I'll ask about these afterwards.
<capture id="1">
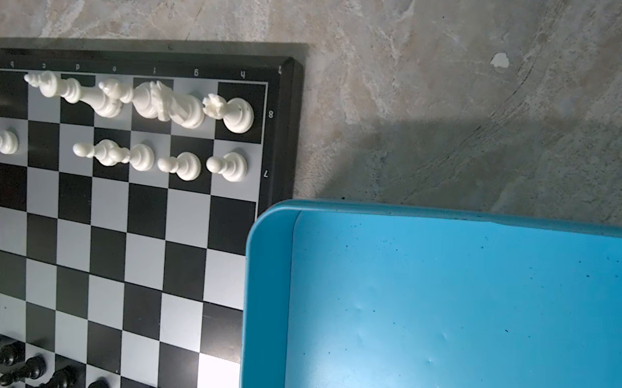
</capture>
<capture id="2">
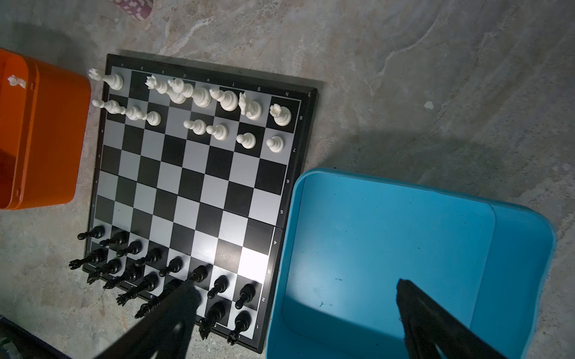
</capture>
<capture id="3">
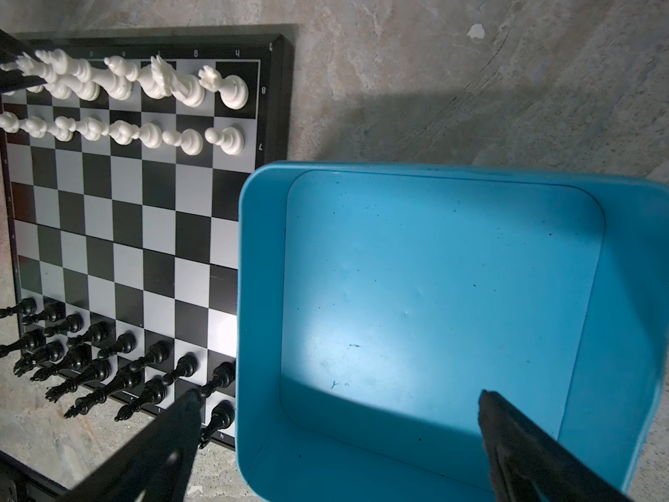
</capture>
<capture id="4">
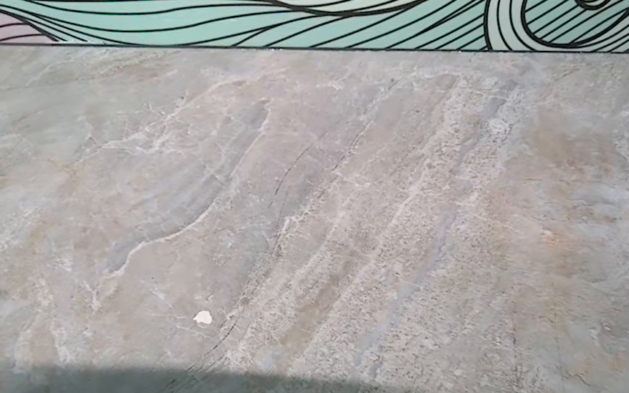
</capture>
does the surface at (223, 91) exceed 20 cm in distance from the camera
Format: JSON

{"result": true}

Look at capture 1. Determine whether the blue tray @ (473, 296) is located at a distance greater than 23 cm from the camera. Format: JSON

{"result": false}

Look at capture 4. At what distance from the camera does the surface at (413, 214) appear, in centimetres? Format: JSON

{"result_cm": 26.9}

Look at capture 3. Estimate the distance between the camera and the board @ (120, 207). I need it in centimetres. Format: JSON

{"result_cm": 22.5}

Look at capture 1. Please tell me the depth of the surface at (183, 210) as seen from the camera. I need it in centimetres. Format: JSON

{"result_cm": 22.4}

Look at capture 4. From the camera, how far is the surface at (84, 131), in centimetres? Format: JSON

{"result_cm": 33.2}

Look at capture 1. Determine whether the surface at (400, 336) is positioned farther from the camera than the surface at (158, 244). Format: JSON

{"result": false}

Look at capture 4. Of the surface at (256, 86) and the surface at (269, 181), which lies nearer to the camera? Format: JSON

{"result": "surface at (269, 181)"}

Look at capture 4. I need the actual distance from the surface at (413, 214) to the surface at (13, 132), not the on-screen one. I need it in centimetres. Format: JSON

{"result_cm": 27.7}

